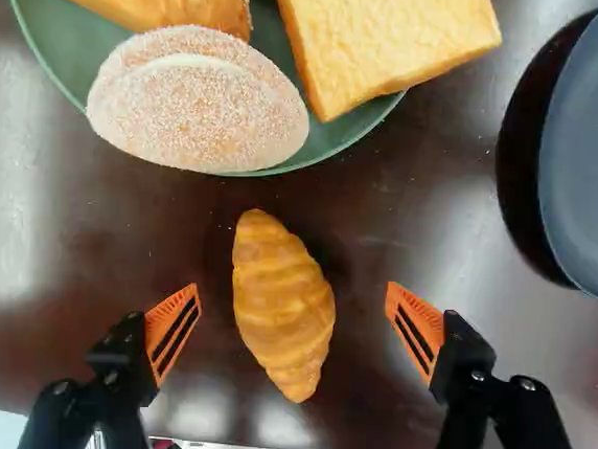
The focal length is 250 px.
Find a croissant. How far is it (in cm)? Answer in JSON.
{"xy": [283, 296], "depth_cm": 15.2}
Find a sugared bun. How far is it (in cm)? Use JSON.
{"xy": [188, 97], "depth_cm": 10.5}
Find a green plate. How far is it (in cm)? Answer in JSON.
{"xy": [69, 38], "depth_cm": 14.1}
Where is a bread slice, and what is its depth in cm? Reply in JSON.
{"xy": [369, 38], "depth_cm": 13.1}
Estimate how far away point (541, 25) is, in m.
0.172
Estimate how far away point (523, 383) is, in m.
0.101
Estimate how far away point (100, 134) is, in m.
0.121
